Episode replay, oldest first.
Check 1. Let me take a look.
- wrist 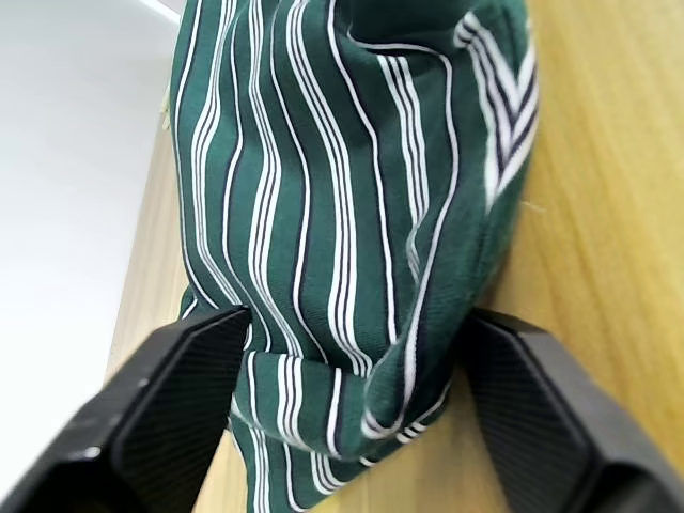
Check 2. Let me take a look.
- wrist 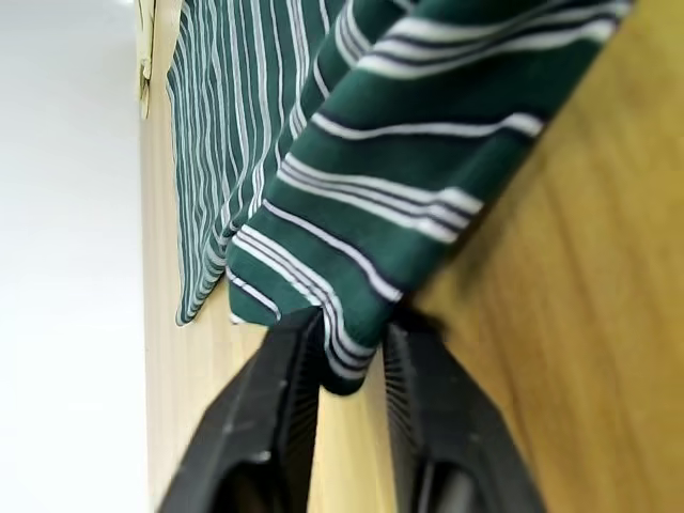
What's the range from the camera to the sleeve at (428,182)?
9.3 centimeters
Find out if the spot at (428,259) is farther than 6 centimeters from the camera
yes
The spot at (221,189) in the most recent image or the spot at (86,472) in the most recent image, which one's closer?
the spot at (221,189) in the most recent image
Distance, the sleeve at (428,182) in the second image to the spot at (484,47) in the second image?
3.3 centimeters
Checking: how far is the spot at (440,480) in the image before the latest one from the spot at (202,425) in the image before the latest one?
7.3 centimeters
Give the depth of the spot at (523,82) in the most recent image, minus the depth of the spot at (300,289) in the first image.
-5.3 centimeters
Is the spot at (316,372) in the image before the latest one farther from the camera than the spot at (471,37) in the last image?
yes
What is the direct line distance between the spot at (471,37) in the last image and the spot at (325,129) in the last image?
4.4 centimeters
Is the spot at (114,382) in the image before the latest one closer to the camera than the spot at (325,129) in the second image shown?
yes
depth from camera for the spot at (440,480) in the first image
10.0 centimeters
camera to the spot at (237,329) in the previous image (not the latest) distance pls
8.9 centimeters
